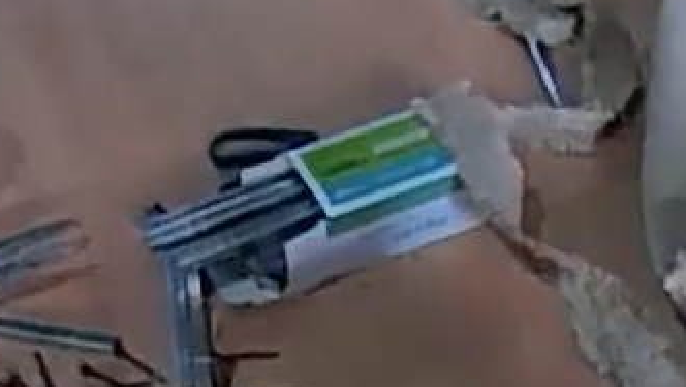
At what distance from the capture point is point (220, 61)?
1034mm

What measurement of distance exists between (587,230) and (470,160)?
10.3 centimetres

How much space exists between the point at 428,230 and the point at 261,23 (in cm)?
27.8

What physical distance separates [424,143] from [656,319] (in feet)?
0.540

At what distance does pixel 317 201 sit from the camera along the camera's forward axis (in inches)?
33.40

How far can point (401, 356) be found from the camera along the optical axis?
867mm

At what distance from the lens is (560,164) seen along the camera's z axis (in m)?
0.923

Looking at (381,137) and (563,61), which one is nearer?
(381,137)

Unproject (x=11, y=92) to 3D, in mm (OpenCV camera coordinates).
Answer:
(-242, -74, 1038)

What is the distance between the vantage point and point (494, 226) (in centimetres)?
84.1

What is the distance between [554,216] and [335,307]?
14.5 cm

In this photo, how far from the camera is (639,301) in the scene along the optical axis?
82.5 centimetres

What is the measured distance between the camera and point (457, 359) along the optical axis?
86.2cm

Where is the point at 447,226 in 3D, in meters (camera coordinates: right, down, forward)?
(0.062, 0.019, 0.867)

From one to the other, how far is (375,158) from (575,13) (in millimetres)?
226

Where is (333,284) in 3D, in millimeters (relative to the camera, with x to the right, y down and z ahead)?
(-6, 54, 872)

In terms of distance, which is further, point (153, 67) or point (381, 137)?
point (153, 67)

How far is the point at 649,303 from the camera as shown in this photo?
0.823 metres

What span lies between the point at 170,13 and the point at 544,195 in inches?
13.45

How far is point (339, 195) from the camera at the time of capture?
841mm
